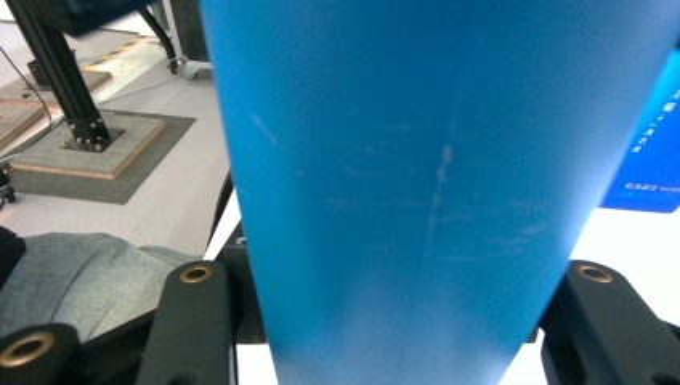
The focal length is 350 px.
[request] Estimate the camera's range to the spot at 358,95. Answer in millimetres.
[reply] Roughly 38 millimetres.
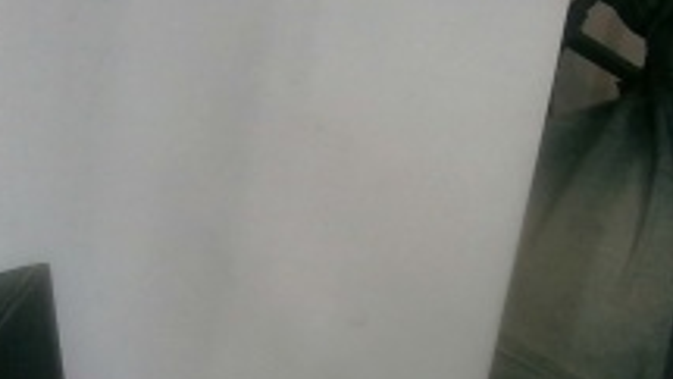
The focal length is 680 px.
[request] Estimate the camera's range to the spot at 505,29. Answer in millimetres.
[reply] Roughly 272 millimetres.
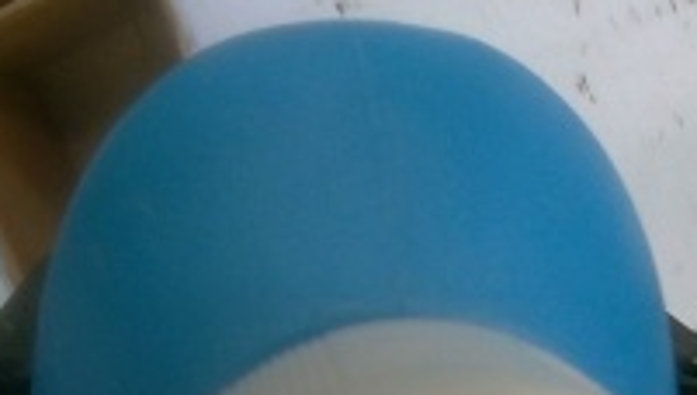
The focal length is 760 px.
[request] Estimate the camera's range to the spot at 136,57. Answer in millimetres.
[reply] Roughly 419 millimetres.
